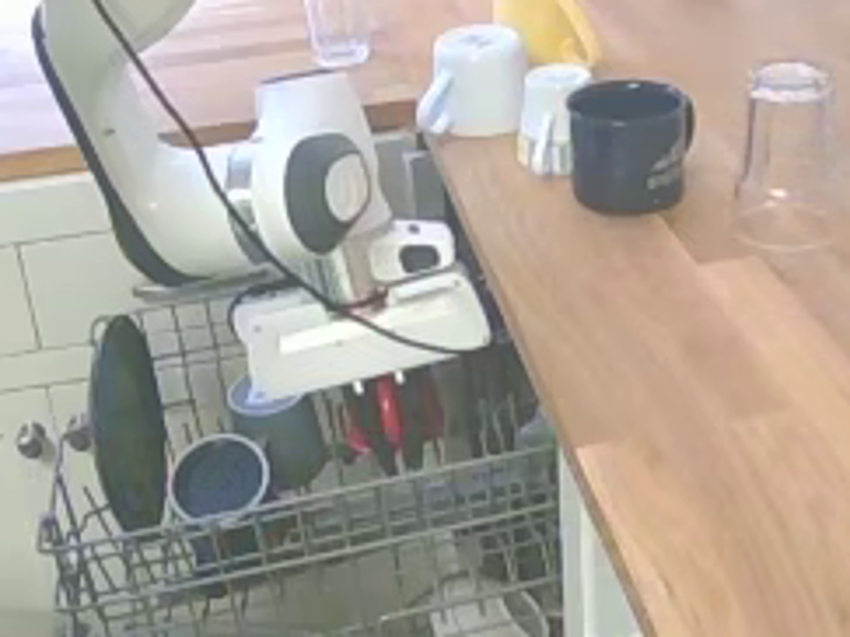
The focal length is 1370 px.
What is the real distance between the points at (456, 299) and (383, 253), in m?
0.075
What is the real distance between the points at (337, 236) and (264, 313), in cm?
15.4
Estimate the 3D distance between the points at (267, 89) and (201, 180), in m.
0.101
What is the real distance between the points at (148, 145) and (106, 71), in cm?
9.6
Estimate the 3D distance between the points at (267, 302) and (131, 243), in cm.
15.9
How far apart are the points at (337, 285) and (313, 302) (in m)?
0.040
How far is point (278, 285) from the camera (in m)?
1.108
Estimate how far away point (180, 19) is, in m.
0.845
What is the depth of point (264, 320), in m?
1.101
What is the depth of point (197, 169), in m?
0.988
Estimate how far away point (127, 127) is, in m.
0.936
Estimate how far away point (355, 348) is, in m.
1.110
